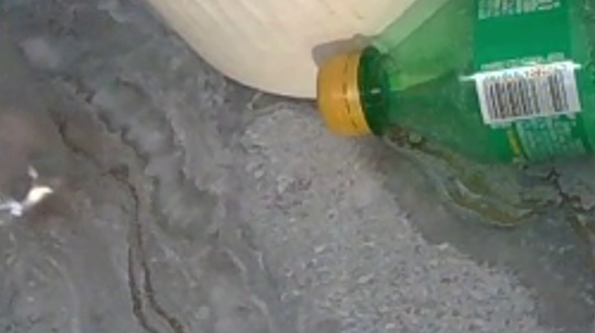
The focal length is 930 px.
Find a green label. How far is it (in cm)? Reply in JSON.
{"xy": [529, 36], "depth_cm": 29.2}
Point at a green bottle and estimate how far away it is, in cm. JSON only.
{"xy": [577, 63], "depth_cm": 28.6}
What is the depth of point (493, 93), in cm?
29.3
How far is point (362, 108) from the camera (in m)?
0.322
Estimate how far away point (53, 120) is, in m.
0.419
